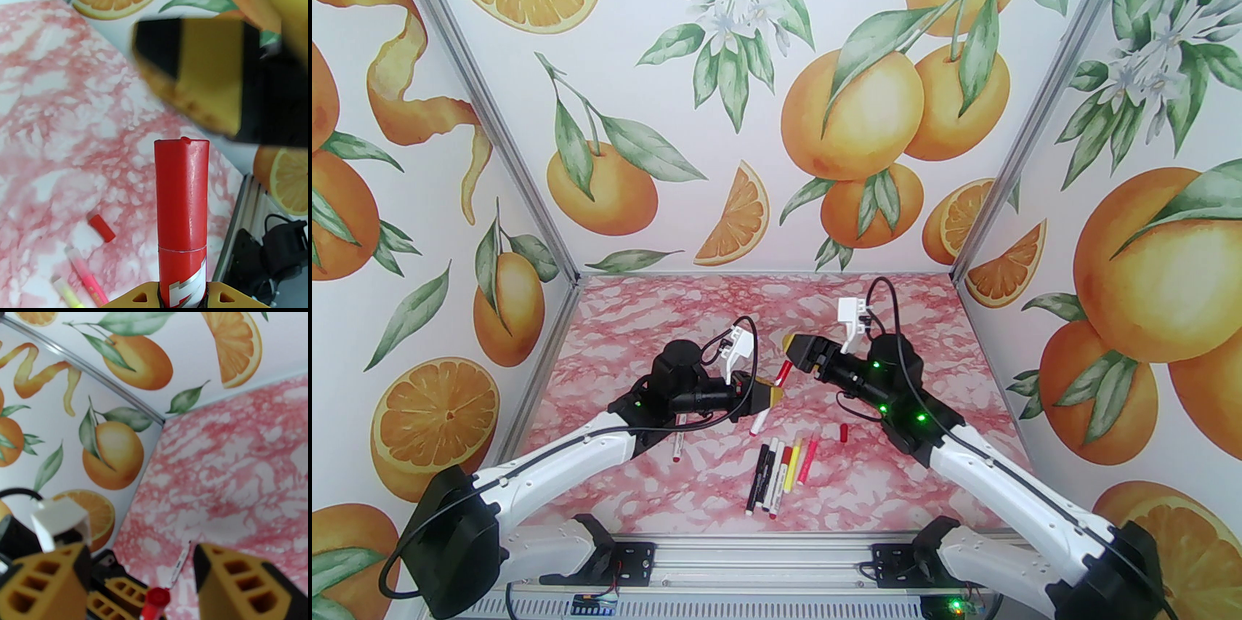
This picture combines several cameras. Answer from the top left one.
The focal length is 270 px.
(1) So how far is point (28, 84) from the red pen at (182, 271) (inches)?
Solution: 16.9 in
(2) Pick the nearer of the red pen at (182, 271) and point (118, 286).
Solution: the red pen at (182, 271)
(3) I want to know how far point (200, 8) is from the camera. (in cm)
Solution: 56.5 cm
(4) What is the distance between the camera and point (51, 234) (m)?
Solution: 0.303 m
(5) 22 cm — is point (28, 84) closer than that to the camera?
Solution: nope
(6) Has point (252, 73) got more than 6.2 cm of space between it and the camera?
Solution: yep
